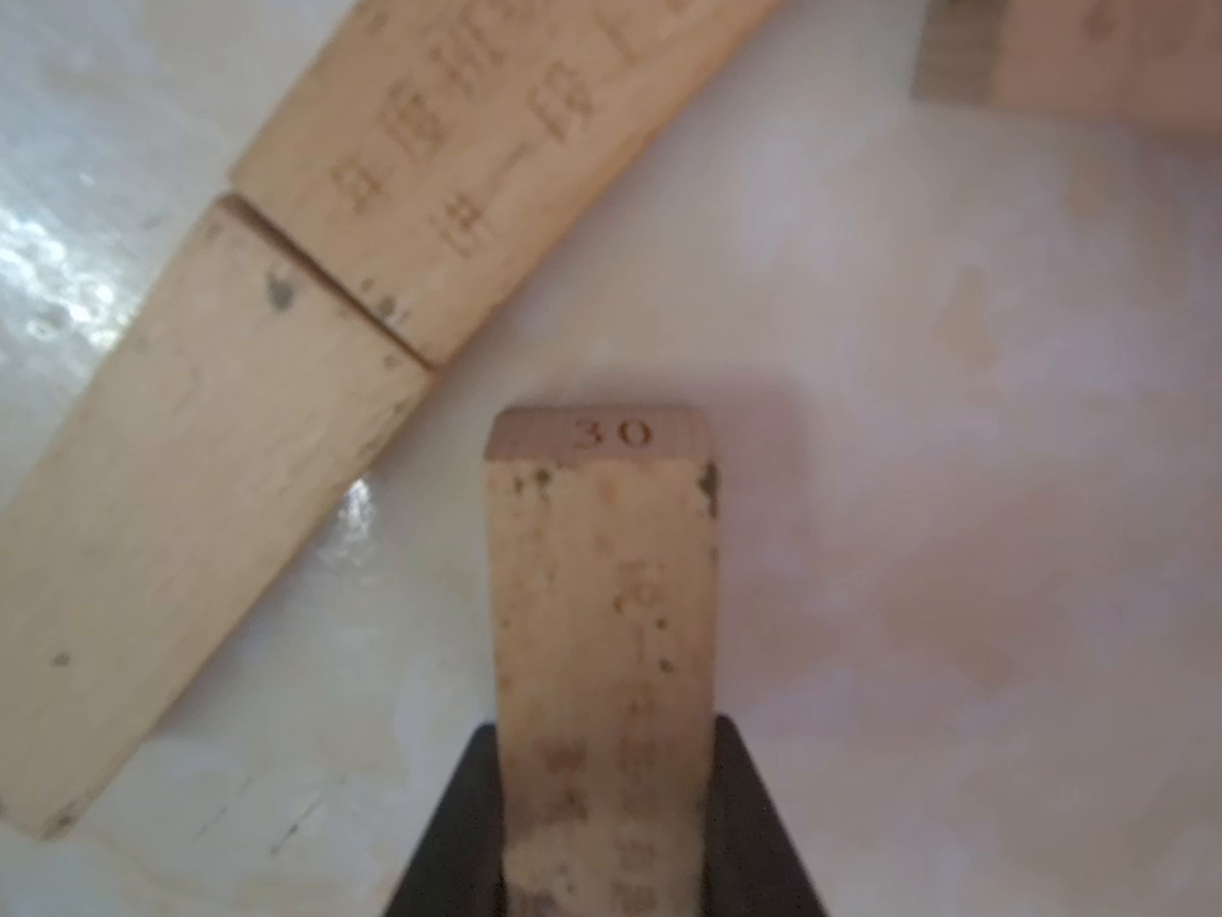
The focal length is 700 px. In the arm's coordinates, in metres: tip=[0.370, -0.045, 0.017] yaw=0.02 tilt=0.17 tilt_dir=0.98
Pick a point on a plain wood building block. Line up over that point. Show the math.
Plain wood building block: pixel (251, 395)
Where the gripper would land: (588, 762)
Error right in the image ≈ -0.034 m
Error up in the image ≈ 0.054 m
Image right, in the arm's axes = (cos(yaw), sin(yaw)) = (cos(0.02), sin(0.02)) = (1.000, 0.020)
Image up, in the arm's axes = (-sin(yaw), cos(yaw)) = (-0.020, 1.000)
Move = error right × image right + error up × image up = -0.034 × (1.000, 0.020) + 0.054 × (-0.020, 1.000) = (-0.035, 0.053) m
New position = tip + move = (0.370, -0.045) + (-0.035, 0.053) = (0.335, 0.008) m
Length of the move = √((-0.035)² + 0.053²) = 0.064 m
Lined up before moving (within 0.02 m)? 0.064 ≥ 0.02, so no
